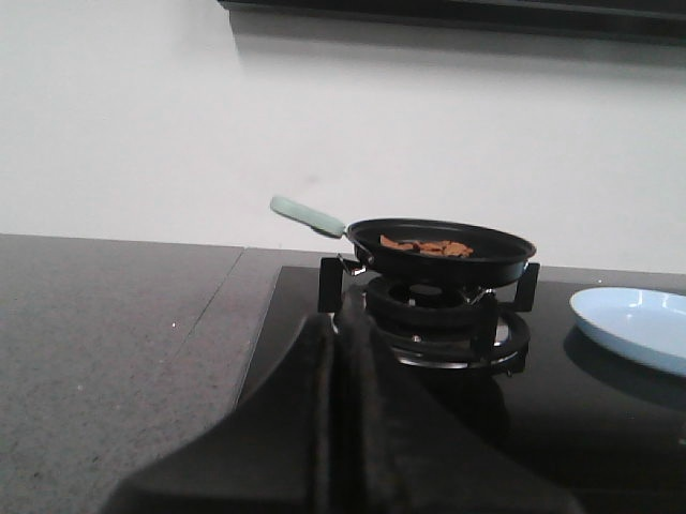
Query: Seen from the camera, which is farther off, the spot at pixel (458, 352) or the spot at pixel (245, 242)? Answer in a sentence.
Result: Of the spot at pixel (458, 352) and the spot at pixel (245, 242), the more remote from the camera is the spot at pixel (245, 242).
Query: Seen from the camera, which is farther off, the spot at pixel (147, 372) or the spot at pixel (136, 236)? Answer in a sentence.
Result: Of the spot at pixel (147, 372) and the spot at pixel (136, 236), the more remote from the camera is the spot at pixel (136, 236).
Query: Range to the spot at pixel (300, 150)? Answer in a sentence.
Result: Along the camera's viewing axis, the spot at pixel (300, 150) is 28.4 in out.
